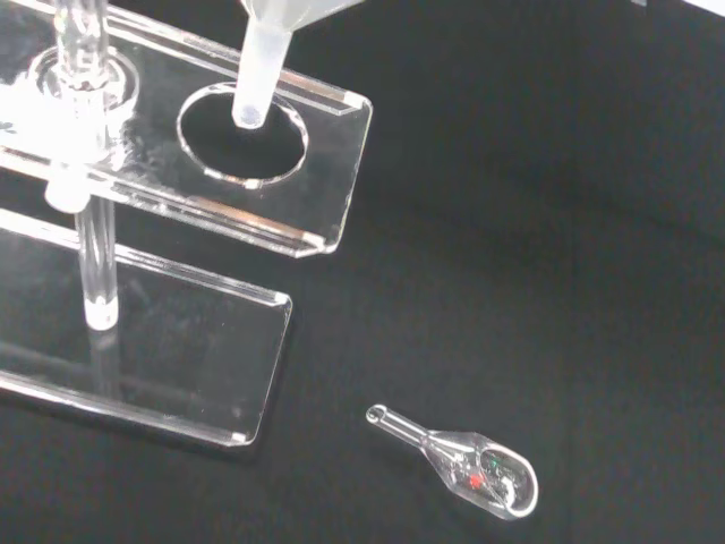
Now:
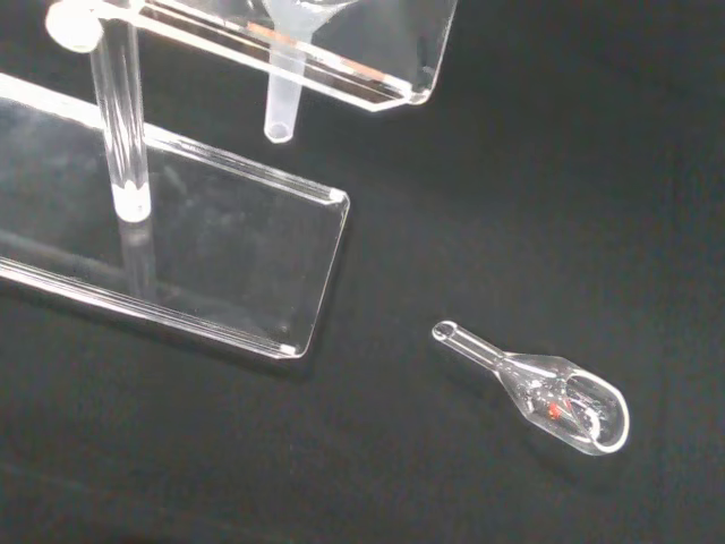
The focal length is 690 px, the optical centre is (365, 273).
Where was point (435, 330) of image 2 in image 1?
[369, 413]
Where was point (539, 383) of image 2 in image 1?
[460, 457]
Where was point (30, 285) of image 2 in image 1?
[9, 389]
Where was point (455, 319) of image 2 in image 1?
[386, 401]
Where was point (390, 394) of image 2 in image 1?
[330, 473]
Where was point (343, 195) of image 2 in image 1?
[287, 298]
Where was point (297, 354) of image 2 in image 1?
[247, 441]
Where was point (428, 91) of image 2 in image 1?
[336, 243]
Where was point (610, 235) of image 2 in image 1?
[518, 323]
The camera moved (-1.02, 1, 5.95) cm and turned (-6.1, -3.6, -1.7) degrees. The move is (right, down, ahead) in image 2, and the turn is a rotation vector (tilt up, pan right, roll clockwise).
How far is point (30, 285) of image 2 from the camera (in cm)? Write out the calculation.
In image 1: (9, 389)
Lens distortion: small
With the camera's turn undone = (9, 389) rotated by (6.1, 3.6, 1.7) degrees = (64, 303)
Disparity in x = 64 - 30 = 34 px
Pixels from centre = 64 - 365 = -301 px
Depth = (focal length × move right - pixels from centre × move ahead) / disparity = (690 × (-1.02) - (-301) × 5.95) / 34 = (-703.8 - (-1790.95)) / 34 = 1087.15 / 34 = 32.0 cm
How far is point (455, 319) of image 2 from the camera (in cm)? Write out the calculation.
In image 1: (386, 401)
Lens distortion: small
With the camera's turn undone = (386, 401) rotated by (6.1, 3.6, 1.7) degrees = (426, 328)
Disparity in x = 426 - 455 = -29 px
Pixels from centre = 426 - 365 = 61 px
Depth = (focal length × move right - pixels from centre × move ahead) / disparity = (690 × (-1.02) - 61 × 5.95) / (-29) = (-703.8 - 362.95) / (-29) = -1066.75 / (-29) = 36.8 cm
